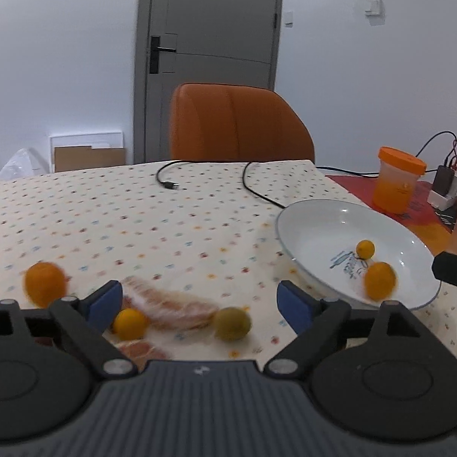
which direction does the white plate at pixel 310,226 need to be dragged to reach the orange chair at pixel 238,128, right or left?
left

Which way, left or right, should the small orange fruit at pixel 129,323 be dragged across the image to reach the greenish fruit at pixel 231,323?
right

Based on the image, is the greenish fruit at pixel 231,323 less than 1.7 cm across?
No

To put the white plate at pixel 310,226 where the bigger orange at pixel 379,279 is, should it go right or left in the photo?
right

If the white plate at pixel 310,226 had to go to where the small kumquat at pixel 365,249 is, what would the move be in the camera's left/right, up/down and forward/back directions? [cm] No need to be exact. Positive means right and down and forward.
6, 3, -4

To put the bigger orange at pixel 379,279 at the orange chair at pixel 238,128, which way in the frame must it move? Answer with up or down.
up

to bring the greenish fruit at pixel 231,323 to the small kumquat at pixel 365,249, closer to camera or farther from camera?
farther

